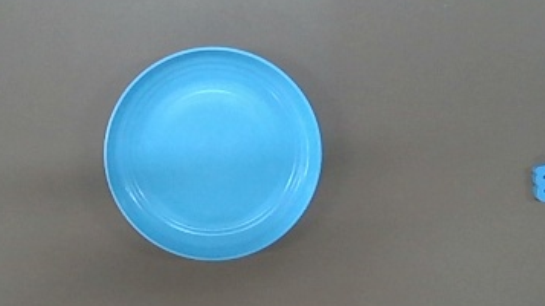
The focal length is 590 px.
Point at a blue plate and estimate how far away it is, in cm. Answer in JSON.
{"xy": [212, 155], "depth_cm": 55.6}
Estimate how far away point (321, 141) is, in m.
0.561
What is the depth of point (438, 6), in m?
0.537
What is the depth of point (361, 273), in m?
0.587
